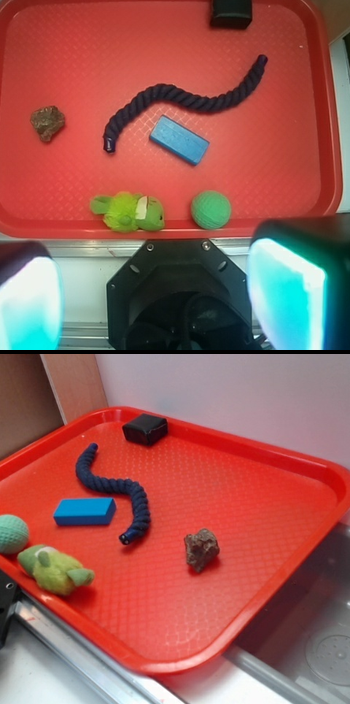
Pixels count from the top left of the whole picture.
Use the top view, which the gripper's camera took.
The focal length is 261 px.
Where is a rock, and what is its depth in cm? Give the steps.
Position in the image: (47, 123)
Edges: (35, 130), (62, 114)
Span in the image = sqrt((62 - 35)**2 + (130 - 114)**2) = 31 px
Physical span ~ 3.3 cm
Distance from the camera = focal length * physical span / span in the image = 261 * 3.3 / 31 = 27.8 cm
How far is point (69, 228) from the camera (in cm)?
27.0
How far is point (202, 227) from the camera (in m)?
0.266
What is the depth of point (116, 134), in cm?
28.1
